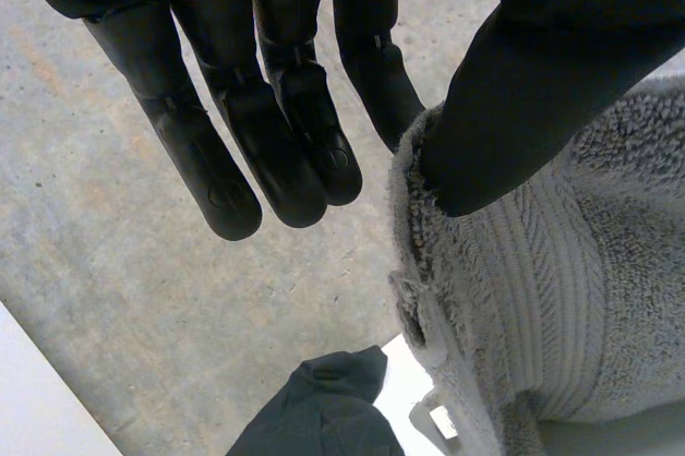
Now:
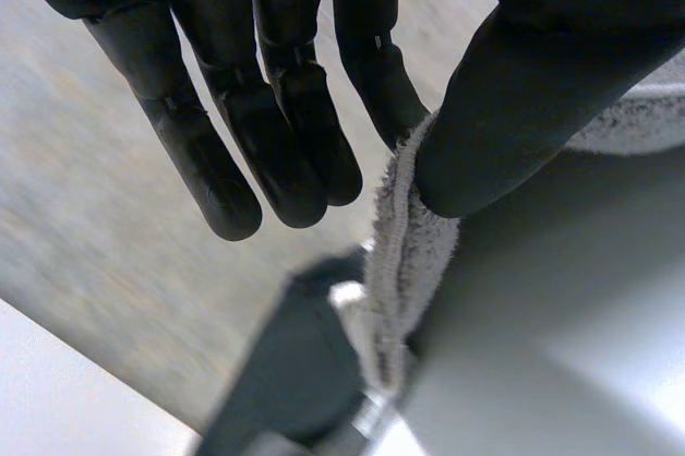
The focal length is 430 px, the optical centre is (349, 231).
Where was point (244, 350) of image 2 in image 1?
[238, 430]
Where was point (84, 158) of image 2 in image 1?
[135, 209]
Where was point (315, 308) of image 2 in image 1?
[319, 404]
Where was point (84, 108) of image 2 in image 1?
[147, 165]
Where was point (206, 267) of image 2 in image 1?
[221, 335]
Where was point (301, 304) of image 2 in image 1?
[305, 397]
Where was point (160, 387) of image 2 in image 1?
[144, 451]
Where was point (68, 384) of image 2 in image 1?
[55, 429]
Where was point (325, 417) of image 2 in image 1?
out of view
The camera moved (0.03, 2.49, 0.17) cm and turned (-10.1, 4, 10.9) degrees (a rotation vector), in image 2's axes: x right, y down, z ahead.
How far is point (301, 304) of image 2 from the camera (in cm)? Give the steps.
In image 1: (305, 397)
Lens distortion: small
Without the rotation = (305, 397) rotated by (10.1, -4, -10.9) degrees = (301, 324)
Shift in y = 324 - 304 = 20 px
Pixels from centre = 324 - 231 = 93 px
Depth = (focal length * move down - pixels from centre * move ahead) / shift = (430 * 2.49 - 93 * 0.17) / 20 = (1070.7 - 15.81) / 20 = 1054.89 / 20 = 52.7 cm
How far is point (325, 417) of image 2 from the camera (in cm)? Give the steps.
In image 1: out of view, so can't triangulate
Depth ~ 33.5 cm
